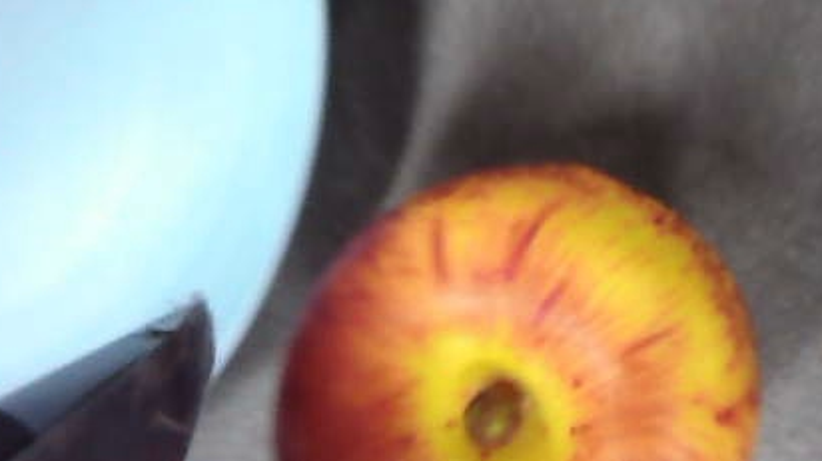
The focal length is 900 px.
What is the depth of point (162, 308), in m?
0.176
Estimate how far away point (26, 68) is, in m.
0.180
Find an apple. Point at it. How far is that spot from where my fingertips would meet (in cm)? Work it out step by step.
Where the fingertips would meet: pixel (527, 326), depth ~ 13.4 cm
Apple: pixel (523, 380), depth ~ 11.5 cm
Ahead = object depth - fingertip depth = 11.5 - 13.4 = -1.9 cm
Right of the fingertips ~ 0.0 cm
Down from the fingertips ~ 0.3 cm
Straight-line distance = sqrt(ahead**2 + right**2 + down**2) = sqrt((-1.9)**2 + 0.0**2 + 0.3**2) = 1.9 cm
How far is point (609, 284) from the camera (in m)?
0.114
